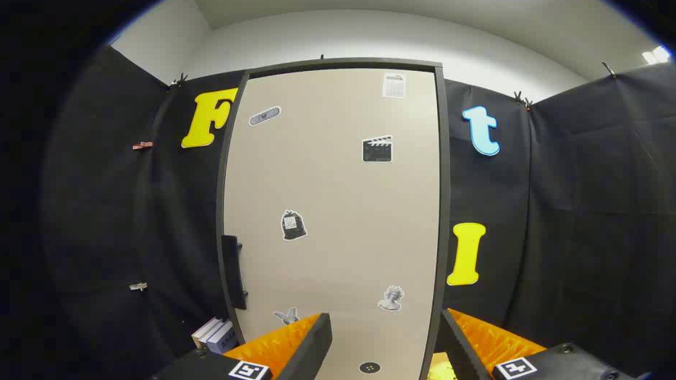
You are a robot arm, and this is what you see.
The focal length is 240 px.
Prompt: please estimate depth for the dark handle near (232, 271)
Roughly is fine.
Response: 0.38 m.

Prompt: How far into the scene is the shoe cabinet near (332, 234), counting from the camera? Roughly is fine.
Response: 0.37 m.

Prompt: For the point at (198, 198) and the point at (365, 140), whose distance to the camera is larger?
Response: The point at (198, 198).

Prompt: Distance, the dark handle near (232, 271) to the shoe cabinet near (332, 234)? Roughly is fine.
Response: 0.21 m.

